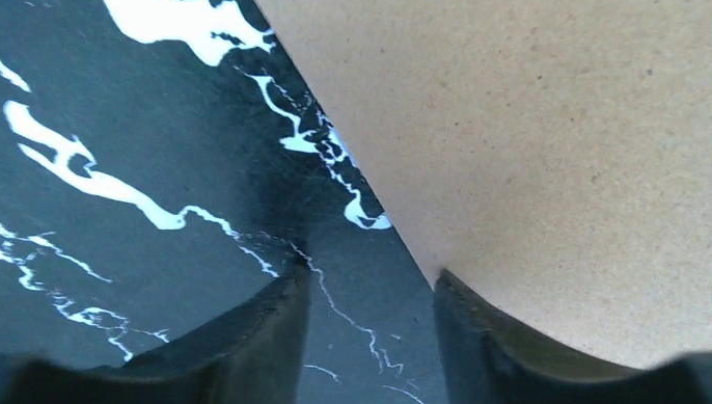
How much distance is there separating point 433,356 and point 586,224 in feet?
0.249

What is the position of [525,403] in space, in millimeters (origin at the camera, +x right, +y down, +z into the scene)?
(23, 27, 59)

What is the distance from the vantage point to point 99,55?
0.115 m

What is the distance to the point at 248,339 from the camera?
0.086 m

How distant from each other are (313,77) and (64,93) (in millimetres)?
64

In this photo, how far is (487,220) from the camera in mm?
144

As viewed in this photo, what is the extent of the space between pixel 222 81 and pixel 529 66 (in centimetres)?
8.2

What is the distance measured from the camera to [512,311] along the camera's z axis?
0.163 m

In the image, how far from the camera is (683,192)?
0.144 m

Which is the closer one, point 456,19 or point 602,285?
point 456,19

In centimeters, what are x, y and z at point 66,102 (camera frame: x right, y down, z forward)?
(-7.4, -2.6, 11.9)

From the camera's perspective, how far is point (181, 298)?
15.1 cm

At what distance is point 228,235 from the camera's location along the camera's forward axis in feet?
0.463

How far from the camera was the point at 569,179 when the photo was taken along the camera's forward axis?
0.139 metres

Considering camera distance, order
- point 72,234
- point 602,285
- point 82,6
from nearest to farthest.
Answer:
point 82,6
point 72,234
point 602,285

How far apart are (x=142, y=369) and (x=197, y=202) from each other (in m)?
0.074

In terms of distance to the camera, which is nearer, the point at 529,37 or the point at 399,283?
the point at 529,37

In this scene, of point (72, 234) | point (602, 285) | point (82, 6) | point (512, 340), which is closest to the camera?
point (512, 340)

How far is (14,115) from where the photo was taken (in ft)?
0.395

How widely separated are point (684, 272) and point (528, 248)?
0.066 m

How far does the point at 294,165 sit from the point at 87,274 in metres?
0.076

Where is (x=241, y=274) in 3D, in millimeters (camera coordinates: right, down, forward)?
(-37, 24, 148)

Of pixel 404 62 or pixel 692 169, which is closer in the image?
pixel 404 62
